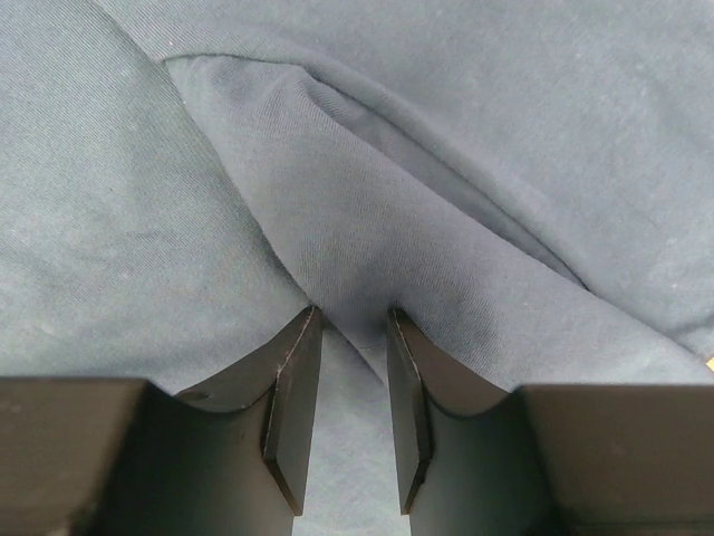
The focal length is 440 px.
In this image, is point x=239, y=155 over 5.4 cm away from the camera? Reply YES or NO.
YES
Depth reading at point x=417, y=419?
7.2 cm
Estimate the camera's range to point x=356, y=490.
17.5 cm
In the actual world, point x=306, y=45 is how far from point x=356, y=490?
16.5 cm
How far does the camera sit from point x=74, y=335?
14.2 cm
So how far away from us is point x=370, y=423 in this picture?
16.9 cm
